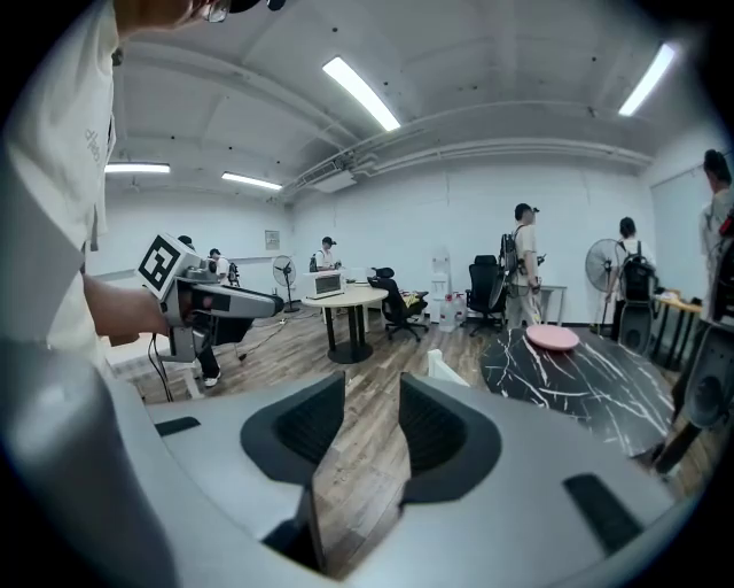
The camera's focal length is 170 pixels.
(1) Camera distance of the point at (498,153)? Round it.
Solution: 6 feet
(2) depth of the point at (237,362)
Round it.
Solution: 6 feet
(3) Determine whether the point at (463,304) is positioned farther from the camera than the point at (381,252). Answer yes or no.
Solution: no
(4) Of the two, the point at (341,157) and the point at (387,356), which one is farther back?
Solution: the point at (341,157)
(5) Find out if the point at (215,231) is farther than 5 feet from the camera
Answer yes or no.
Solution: yes
